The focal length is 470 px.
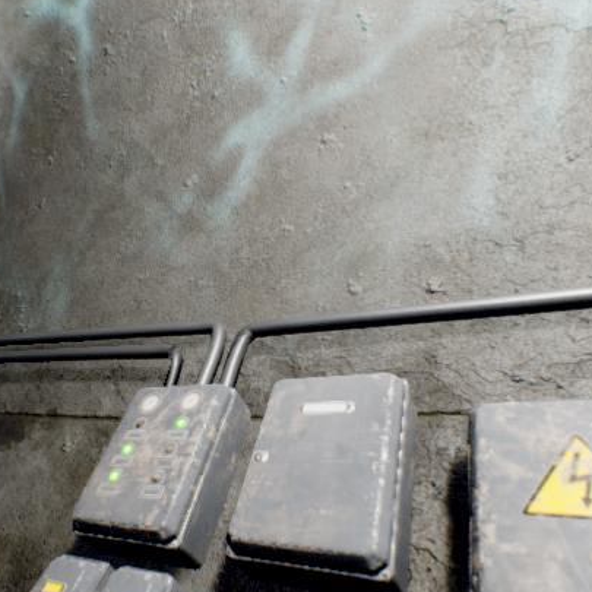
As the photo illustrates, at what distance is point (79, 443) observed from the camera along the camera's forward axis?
1.28 meters

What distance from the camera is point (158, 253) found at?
1.71 m

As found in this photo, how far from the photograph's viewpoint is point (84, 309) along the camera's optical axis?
67.2 inches

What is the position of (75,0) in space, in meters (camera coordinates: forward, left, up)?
(2.14, 0.98, 1.28)

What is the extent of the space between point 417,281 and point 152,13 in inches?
63.2

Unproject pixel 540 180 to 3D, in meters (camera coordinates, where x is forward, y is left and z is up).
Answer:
(1.26, -0.58, 0.26)

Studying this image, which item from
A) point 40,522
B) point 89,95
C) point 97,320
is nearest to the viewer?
point 40,522

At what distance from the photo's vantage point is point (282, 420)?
932 mm

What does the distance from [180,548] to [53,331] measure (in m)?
1.09

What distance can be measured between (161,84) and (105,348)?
1153 mm

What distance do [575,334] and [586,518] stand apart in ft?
1.53

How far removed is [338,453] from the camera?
0.83 m

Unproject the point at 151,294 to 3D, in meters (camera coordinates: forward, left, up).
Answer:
(1.62, 0.52, 0.00)

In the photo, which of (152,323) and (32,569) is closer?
(32,569)

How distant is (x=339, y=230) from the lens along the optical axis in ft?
4.70

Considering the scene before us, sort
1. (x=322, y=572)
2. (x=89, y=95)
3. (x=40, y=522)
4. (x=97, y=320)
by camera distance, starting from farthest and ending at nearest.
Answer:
(x=89, y=95)
(x=97, y=320)
(x=40, y=522)
(x=322, y=572)

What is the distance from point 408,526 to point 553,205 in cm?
83

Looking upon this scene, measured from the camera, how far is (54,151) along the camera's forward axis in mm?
2140

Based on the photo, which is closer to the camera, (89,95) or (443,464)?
(443,464)

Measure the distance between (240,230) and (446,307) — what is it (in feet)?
2.52

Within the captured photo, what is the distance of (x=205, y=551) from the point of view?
896 millimetres

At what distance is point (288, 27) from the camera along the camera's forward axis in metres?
1.77

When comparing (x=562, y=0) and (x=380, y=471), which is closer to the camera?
(x=380, y=471)
